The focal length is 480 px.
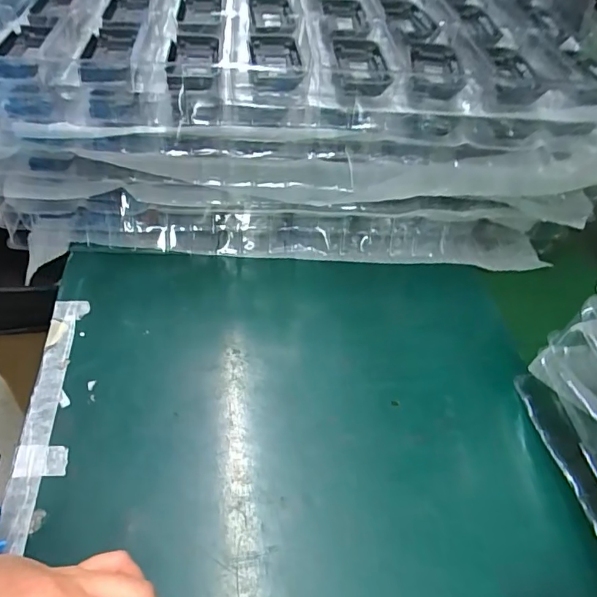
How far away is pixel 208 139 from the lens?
37.2 cm

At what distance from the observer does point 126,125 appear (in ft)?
1.175

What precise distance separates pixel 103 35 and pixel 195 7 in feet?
0.349

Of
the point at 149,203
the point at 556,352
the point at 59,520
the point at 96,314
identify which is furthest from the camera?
the point at 149,203

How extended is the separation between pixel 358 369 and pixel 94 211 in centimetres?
26.2

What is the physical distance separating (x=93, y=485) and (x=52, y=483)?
0.025 metres

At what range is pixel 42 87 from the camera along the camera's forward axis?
1.124 feet

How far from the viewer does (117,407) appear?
30.4 centimetres

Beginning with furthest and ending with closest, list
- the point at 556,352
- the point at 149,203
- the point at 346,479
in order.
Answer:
the point at 149,203
the point at 556,352
the point at 346,479

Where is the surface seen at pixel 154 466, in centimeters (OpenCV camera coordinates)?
(-8.9, 10.4, 27.7)

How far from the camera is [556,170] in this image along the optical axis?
40.9 centimetres

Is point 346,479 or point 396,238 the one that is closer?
point 346,479

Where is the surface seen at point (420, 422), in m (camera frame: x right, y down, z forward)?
(0.083, 0.086, 0.329)

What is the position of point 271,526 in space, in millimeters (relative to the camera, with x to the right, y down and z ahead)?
(-15, 132, 260)

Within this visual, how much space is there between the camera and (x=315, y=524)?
0.865ft

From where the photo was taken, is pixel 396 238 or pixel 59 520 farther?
pixel 396 238

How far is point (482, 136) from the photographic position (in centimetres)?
38.8

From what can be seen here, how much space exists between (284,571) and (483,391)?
0.198 m

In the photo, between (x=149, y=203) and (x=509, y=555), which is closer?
(x=509, y=555)

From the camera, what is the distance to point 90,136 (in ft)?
1.176

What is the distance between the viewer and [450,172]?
0.409m

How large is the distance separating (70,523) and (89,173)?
0.263 m

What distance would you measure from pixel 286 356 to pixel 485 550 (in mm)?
177
